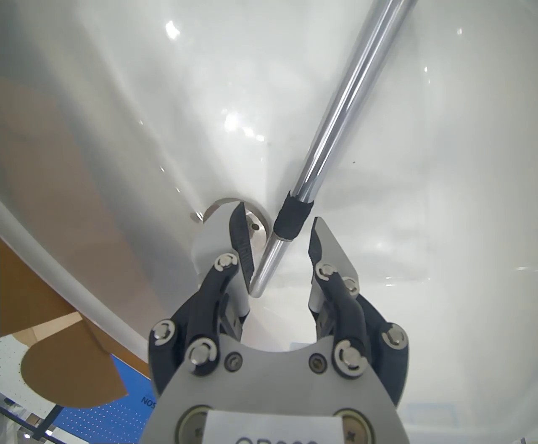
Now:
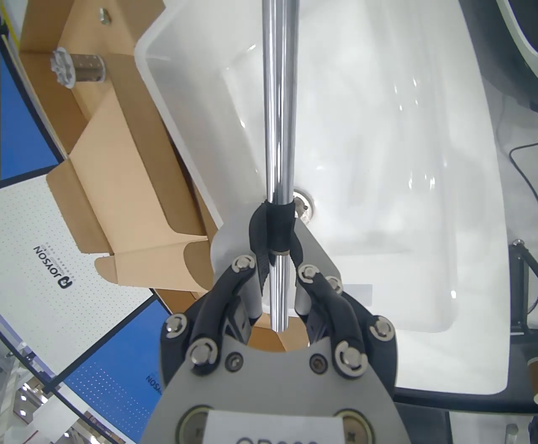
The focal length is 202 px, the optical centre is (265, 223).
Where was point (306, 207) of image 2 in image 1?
[255, 226]
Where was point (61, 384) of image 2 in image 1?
[52, 427]
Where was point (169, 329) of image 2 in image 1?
on the gripper
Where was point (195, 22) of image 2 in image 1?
out of view
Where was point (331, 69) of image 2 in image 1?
out of view
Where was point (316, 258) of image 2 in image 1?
moved
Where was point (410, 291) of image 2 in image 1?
[423, 315]
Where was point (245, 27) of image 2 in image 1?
out of view
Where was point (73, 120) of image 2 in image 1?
out of view
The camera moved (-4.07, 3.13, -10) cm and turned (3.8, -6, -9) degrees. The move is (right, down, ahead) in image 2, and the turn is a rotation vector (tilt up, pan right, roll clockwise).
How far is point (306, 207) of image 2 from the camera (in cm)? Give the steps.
Match in image 1: (255, 226)
Lens distortion: small
Corrected for the turn = (255, 226) rotated by (-3.8, 6, 9) degrees = (275, 239)
Shift in y = 239 - 207 = 32 px
Pixels from centre = 239 - 223 = 16 px
Depth = (focal length · move down - pixels from centre · move ahead) / shift = (202 · 3.13 - 16 · (-10)) / 32 = (632.26 - (-160)) / 32 = 792.26 / 32 = 24.8 cm
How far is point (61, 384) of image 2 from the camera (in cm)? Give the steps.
Match in image 1: (52, 427)
Lens distortion: too large to triangulate
Depth ≈ 119.6 cm
